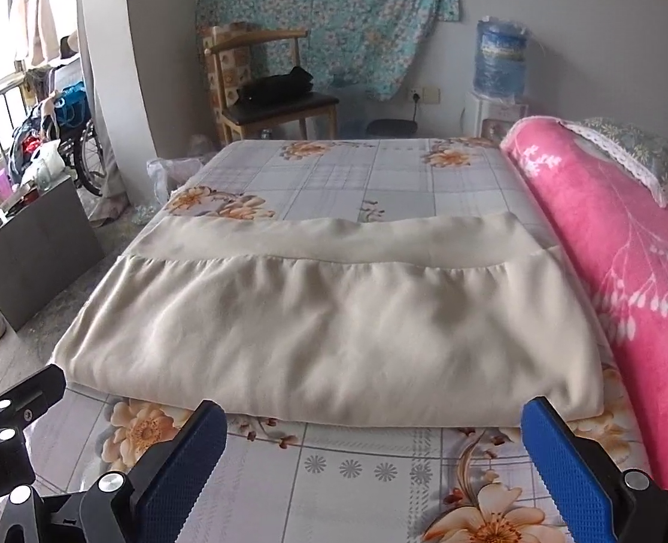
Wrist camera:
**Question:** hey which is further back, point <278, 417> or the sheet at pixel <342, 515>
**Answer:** point <278, 417>

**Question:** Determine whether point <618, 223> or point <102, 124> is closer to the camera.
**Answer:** point <618, 223>

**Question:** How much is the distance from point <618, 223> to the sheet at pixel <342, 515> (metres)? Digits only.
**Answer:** 0.450

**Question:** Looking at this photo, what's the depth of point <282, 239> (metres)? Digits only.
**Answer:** 0.373

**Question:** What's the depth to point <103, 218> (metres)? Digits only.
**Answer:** 1.630

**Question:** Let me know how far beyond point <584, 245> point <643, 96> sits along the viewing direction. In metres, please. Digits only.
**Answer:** 0.984

